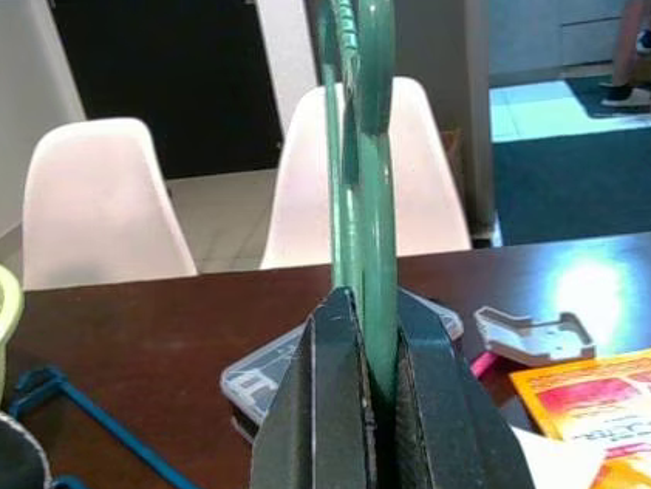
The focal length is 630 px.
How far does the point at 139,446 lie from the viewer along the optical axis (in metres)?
0.446

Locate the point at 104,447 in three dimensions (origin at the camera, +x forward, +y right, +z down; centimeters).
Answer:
(45.5, -16.1, 14.8)

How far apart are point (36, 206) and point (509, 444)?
1076 mm

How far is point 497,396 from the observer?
0.444 metres

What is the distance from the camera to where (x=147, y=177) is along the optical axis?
969 millimetres

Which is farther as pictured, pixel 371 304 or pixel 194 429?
pixel 194 429

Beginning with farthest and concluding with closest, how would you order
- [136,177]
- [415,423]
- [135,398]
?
[136,177] > [135,398] > [415,423]

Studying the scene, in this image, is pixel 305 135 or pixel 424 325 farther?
pixel 305 135

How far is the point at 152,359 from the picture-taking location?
1.804 ft

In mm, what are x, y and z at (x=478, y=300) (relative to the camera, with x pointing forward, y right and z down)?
(546, 133, 50)

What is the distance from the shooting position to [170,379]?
20.39 inches

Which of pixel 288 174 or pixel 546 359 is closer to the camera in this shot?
pixel 546 359

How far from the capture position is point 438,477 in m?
0.066

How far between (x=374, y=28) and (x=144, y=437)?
1.444ft

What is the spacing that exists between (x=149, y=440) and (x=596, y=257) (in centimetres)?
42.3

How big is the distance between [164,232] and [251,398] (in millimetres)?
599

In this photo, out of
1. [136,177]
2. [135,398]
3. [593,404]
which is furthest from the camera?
[136,177]

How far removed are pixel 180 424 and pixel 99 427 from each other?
0.212 ft

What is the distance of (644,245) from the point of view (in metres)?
0.593

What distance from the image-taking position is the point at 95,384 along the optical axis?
20.78 inches

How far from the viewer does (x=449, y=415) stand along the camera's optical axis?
7.3 cm

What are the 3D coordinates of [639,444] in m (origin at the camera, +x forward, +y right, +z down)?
(0.360, 0.179, 0.114)

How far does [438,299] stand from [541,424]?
0.179 m
